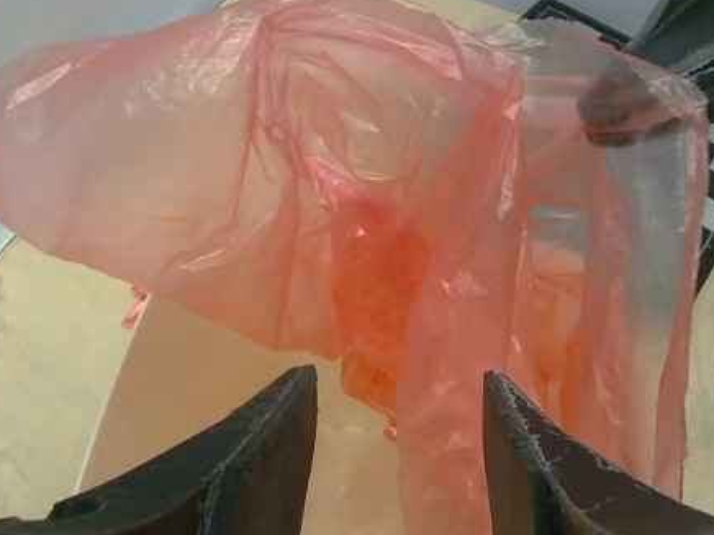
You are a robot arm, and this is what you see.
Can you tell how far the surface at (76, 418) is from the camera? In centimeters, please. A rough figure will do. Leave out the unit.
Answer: 51
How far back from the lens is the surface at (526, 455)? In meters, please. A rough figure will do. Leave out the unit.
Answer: 0.09
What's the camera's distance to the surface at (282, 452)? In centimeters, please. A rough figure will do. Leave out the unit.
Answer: 11
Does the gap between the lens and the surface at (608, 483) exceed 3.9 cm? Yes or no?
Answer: yes
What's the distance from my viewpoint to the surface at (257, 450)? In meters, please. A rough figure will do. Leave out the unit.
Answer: 0.10
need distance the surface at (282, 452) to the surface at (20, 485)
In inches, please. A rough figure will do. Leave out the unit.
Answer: 18
